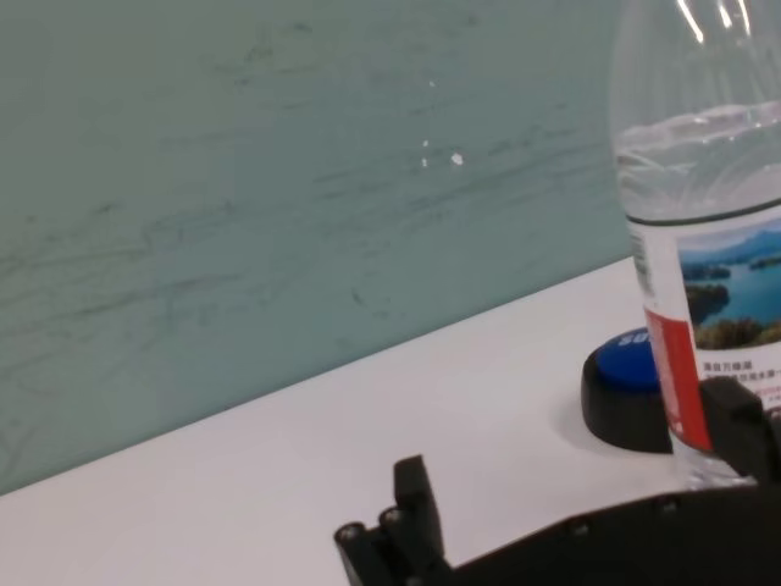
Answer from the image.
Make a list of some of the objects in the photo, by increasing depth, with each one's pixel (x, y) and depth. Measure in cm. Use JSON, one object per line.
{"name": "clear plastic water bottle", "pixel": [696, 106], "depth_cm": 23.4}
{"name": "blue and black button", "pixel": [621, 402], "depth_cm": 34.5}

